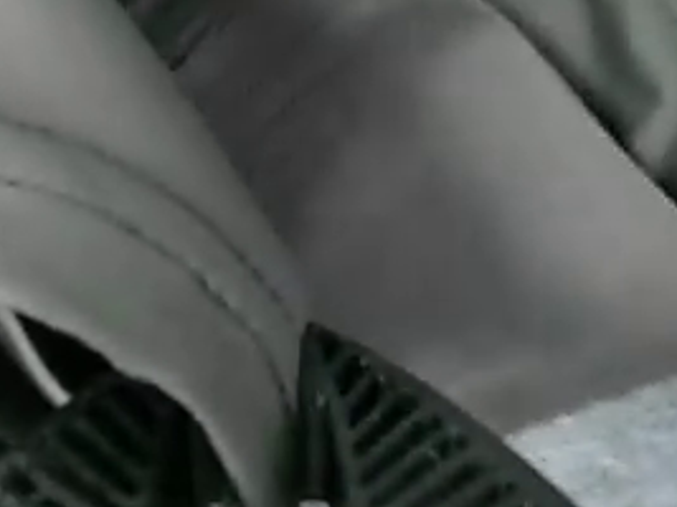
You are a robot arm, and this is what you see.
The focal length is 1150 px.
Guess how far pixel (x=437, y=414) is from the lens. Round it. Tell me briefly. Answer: About 4 in.
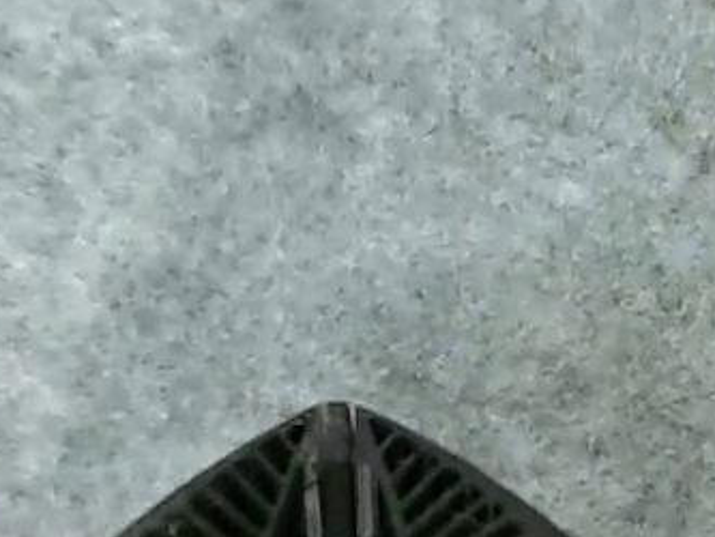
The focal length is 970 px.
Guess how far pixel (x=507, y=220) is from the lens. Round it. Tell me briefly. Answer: About 5 in.
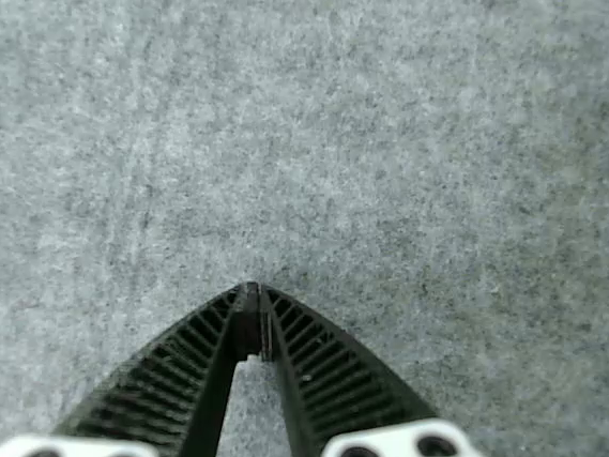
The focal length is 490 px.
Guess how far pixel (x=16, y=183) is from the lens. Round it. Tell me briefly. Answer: About 5 in.
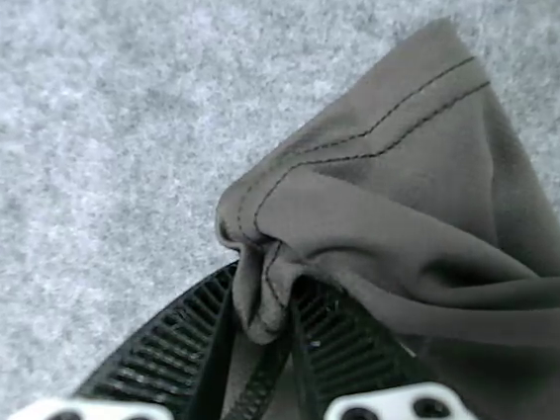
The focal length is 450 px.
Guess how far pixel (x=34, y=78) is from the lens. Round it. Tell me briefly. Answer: About 4 in.
